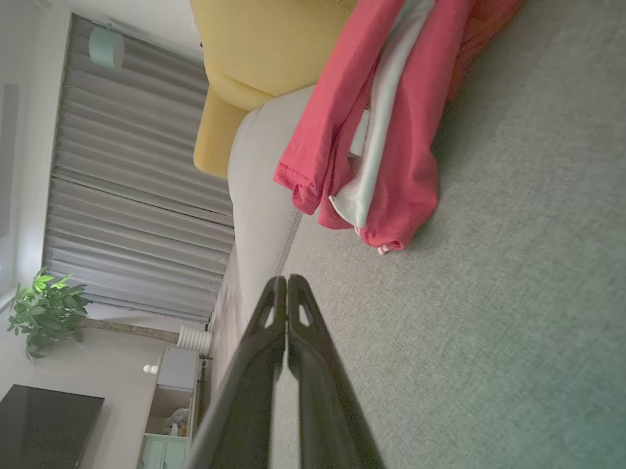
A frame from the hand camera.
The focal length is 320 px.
please estimate depth for the point at (x=158, y=413)
Roughly is fine. Spell it out.
Two hundred fifty-four centimetres
Say the depth of the point at (x=415, y=153). Roughly is fine. Spell it out.
Eighteen centimetres
Farther one, the point at (x=302, y=263) or the point at (x=72, y=364)?
The point at (x=72, y=364)
